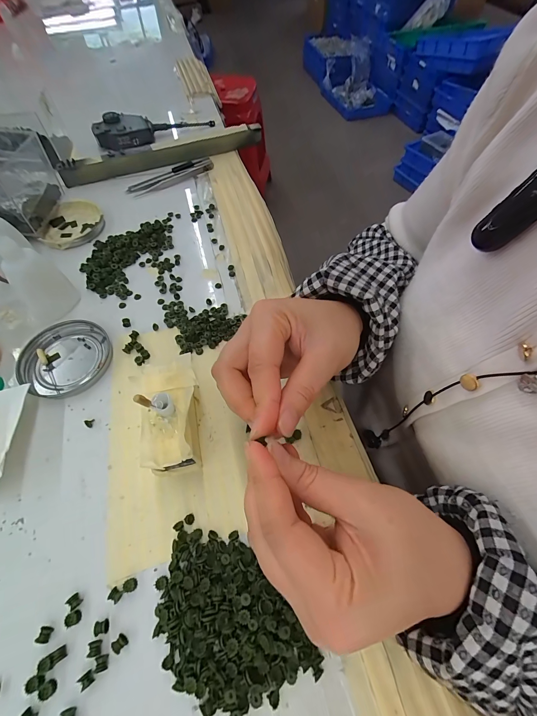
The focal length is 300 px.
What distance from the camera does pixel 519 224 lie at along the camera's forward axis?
16.3 cm

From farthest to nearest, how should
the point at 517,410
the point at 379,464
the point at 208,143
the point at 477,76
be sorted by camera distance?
1. the point at 477,76
2. the point at 208,143
3. the point at 379,464
4. the point at 517,410

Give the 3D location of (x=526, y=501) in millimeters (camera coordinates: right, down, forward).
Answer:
(136, 75, 156)

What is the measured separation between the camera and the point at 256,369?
171mm

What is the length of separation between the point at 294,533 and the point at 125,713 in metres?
0.160

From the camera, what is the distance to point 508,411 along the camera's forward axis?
171mm

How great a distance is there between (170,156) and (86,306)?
27.7 centimetres

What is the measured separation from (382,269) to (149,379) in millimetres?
217

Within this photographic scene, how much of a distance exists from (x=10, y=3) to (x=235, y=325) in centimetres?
137.1

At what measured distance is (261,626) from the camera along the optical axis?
6.88 inches

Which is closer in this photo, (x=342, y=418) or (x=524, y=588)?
(x=524, y=588)

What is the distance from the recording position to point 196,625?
0.584 ft

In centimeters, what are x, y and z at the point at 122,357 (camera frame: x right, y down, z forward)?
(-13.9, 0.0, 28.2)

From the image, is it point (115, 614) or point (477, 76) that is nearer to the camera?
point (115, 614)

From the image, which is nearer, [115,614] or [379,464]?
[115,614]

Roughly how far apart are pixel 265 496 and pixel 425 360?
0.157 metres

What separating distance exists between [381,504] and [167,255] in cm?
33.0

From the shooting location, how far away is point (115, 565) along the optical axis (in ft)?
0.661

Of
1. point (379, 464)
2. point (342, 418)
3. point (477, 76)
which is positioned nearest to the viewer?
point (342, 418)

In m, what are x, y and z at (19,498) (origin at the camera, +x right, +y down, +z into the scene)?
(-0.186, 0.105, 0.222)

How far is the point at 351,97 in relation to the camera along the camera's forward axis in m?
2.185

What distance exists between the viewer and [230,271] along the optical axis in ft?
1.104

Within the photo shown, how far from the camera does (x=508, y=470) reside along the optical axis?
0.166m
